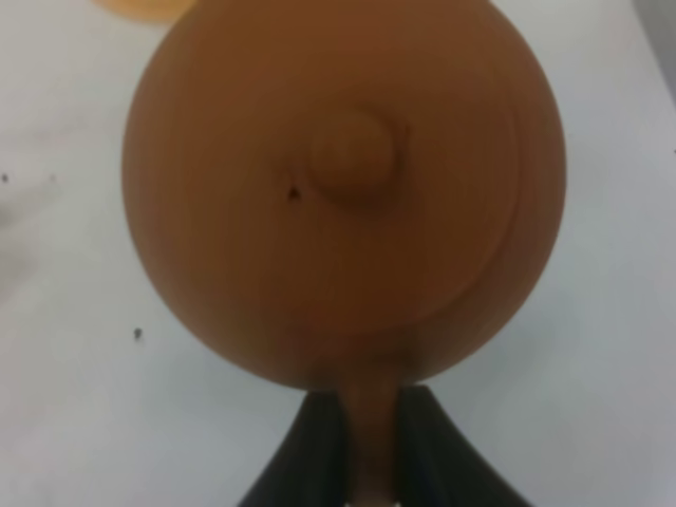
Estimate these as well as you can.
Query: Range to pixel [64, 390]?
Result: 23 cm.
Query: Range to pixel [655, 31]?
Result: 32 cm.
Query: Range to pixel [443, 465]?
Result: 9 cm.
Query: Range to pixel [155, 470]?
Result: 24 cm.
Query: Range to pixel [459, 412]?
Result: 28 cm.
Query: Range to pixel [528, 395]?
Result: 29 cm.
